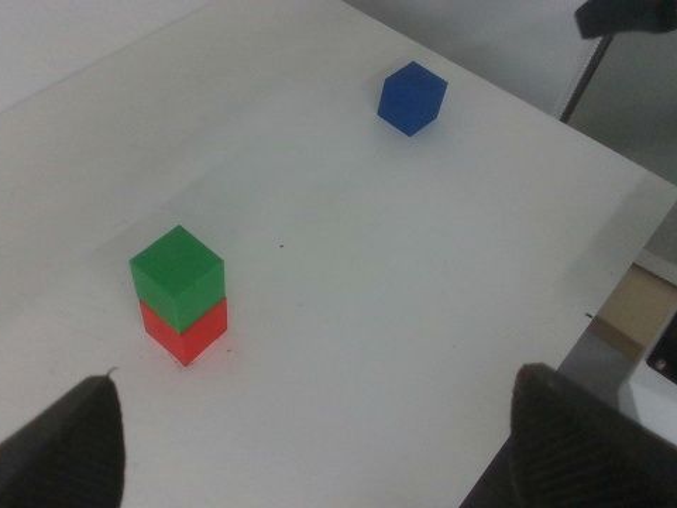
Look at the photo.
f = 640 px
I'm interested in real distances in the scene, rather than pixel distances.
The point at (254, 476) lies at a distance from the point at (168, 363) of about 120 millimeters.
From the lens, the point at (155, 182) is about 644 millimeters away.
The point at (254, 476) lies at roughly 482 millimeters from the camera.
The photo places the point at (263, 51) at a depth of 784 millimeters.
